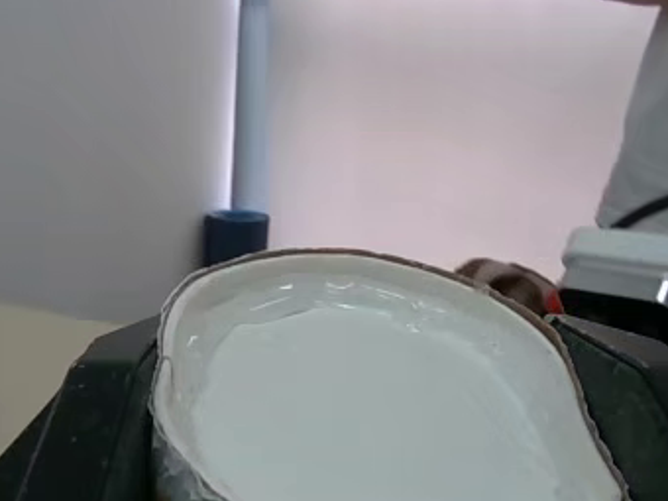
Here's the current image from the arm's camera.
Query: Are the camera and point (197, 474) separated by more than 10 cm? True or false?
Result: false
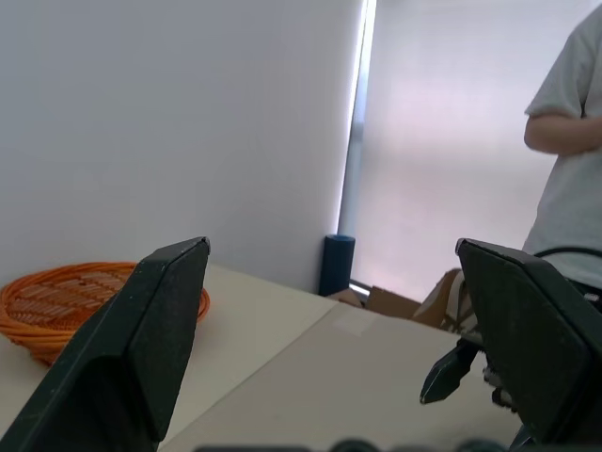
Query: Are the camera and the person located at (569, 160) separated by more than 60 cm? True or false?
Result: true
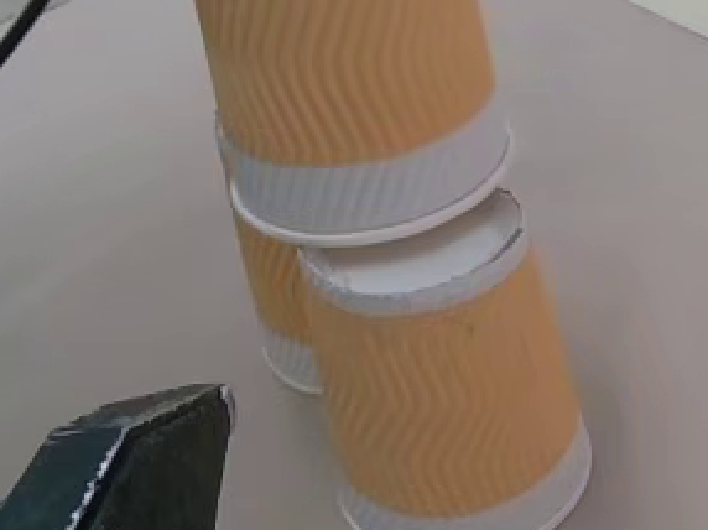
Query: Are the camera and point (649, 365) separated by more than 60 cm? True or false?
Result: false
